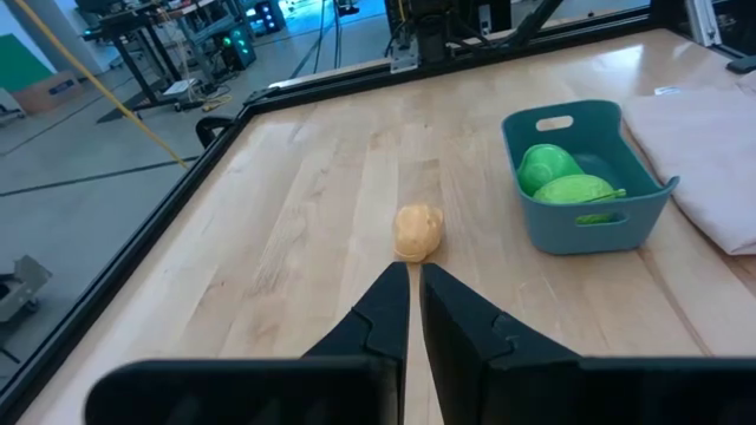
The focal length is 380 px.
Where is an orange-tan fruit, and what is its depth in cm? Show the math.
Pixel: (416, 230)
Endpoints: (418, 203), (418, 262)
Span in the image = 262 - 203 = 59 px
True span ≈ 5.2 cm
Distance from the camera = focal length * true span / span in the image = 380 * 5.2 / 59 = 33.5 cm
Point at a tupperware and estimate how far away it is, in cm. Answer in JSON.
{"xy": [581, 177], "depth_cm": 29.7}
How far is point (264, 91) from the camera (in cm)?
79.0
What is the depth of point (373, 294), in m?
0.083
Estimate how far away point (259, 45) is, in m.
5.214
